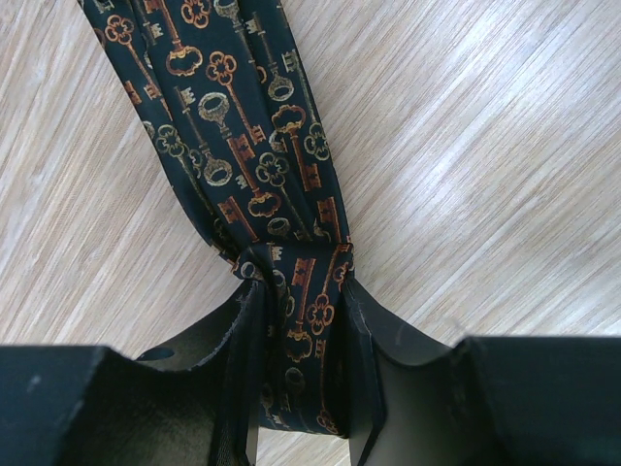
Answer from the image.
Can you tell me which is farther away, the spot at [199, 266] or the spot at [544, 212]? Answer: spot at [199, 266]
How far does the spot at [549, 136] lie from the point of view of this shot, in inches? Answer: 5.1
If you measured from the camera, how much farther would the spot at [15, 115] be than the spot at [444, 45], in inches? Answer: 0.9
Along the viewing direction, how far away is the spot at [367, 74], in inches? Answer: 5.1
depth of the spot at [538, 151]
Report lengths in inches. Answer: 5.2
